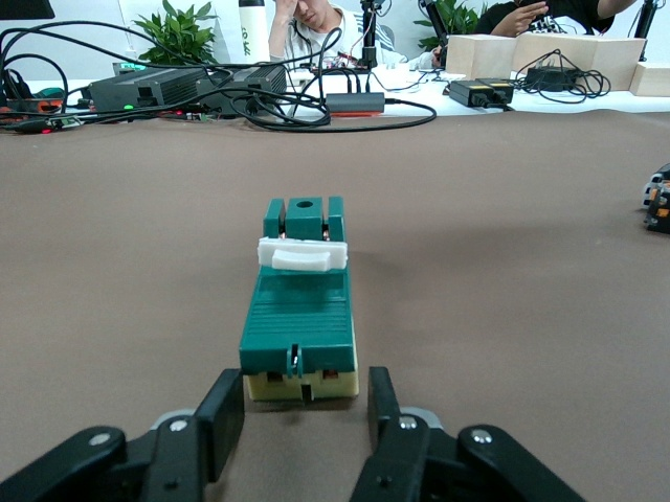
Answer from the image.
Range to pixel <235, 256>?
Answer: 26.5 centimeters or so.
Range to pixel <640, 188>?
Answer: 34.7 centimeters or so.
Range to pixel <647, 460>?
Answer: 13.7 centimeters or so.
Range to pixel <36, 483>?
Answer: 9.0 centimeters or so.
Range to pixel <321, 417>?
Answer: 15.5 centimeters or so.
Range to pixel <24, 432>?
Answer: 15.4 centimeters or so.
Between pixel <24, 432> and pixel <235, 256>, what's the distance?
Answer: Somewhere around 14.0 centimeters.
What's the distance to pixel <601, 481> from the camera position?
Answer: 13.1 centimeters or so.
